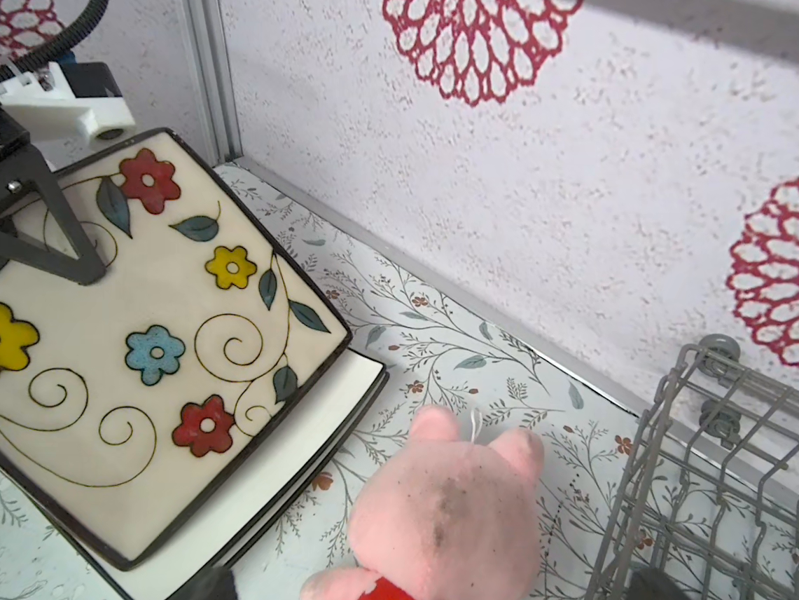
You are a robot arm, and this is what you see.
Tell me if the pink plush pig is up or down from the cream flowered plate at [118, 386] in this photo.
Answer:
down
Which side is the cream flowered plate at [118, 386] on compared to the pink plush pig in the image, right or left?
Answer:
left
